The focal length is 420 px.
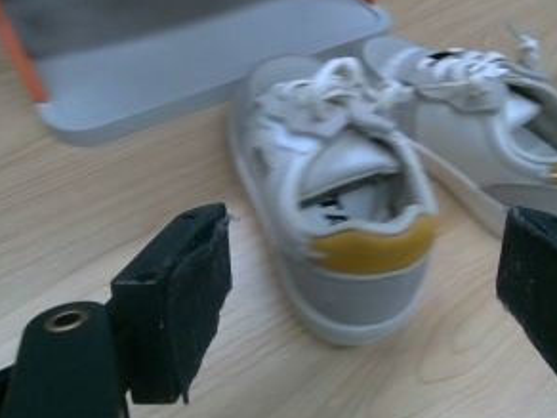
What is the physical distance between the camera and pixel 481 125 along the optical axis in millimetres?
188

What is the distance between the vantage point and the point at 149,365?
7.2 cm

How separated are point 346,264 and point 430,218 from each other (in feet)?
0.118

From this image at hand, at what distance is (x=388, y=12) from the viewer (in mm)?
331

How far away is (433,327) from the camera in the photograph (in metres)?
0.186

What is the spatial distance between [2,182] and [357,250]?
186 mm

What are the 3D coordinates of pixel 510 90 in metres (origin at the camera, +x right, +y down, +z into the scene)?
(0.121, -0.062, 0.203)

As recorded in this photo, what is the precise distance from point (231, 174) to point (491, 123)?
13.5 cm

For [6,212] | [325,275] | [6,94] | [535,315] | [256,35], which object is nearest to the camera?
[535,315]

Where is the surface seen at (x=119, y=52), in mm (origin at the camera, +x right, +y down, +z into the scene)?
(-98, -98, 270)

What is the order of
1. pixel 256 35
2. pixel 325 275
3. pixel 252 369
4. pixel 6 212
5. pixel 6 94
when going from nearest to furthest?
pixel 325 275
pixel 252 369
pixel 6 212
pixel 6 94
pixel 256 35

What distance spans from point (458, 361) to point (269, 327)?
0.086 meters

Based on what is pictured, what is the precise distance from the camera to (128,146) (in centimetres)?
23.9

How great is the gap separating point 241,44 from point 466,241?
191 mm

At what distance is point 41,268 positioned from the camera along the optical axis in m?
0.197

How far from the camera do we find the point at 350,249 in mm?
137

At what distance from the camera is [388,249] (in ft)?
0.450

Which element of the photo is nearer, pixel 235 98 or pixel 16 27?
pixel 235 98

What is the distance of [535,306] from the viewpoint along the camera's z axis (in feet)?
0.258

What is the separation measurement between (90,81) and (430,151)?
0.199 meters

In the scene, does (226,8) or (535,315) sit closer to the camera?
(535,315)

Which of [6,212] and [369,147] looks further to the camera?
[6,212]

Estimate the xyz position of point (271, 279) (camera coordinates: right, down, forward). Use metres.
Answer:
(-0.003, 0.033, 0.197)
